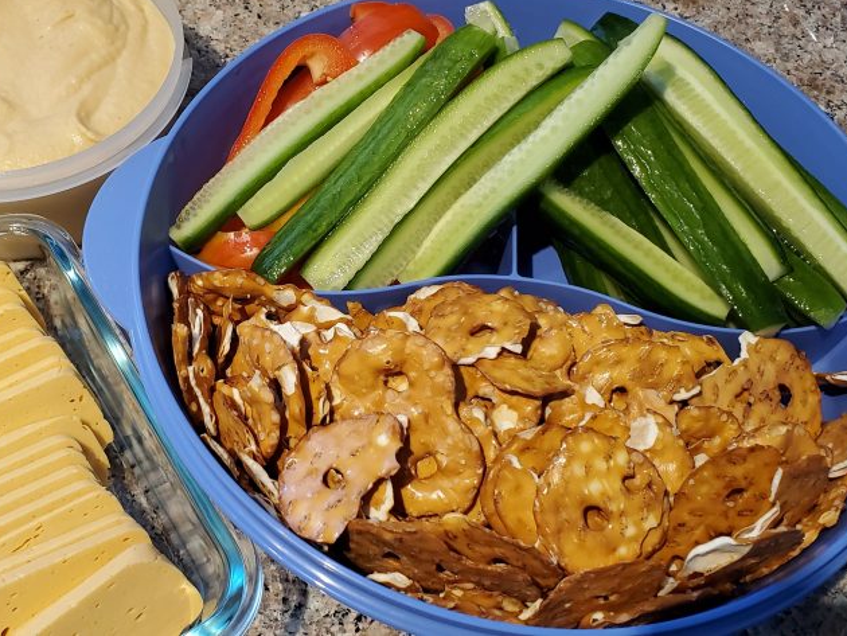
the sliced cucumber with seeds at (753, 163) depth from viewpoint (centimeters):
43.0
